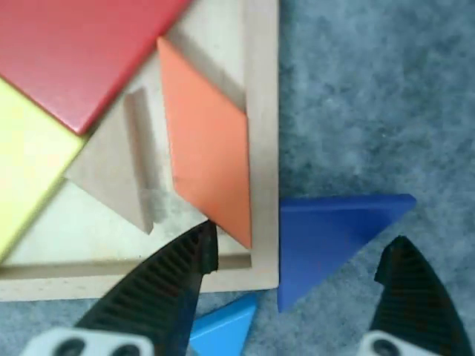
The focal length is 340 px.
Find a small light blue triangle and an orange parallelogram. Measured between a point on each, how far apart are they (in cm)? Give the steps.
Small light blue triangle: at (223, 330), depth ~ 13.7 cm
Orange parallelogram: at (203, 155), depth ~ 12.0 cm
Gap across the image ~ 7.0 cm
Depth gap = 13.7 - 12.0 = 1.7 cm
Total distance = sqrt(gap across the image**2 + depth gap**2) = sqrt(7.0**2 + 1.7**2) = 7.2 cm
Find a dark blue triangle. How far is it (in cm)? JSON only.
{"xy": [327, 238], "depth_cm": 12.8}
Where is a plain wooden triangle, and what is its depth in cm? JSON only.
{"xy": [111, 179], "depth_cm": 12.3}
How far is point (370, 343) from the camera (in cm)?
7.3
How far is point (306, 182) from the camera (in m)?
0.125
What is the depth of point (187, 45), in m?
0.114
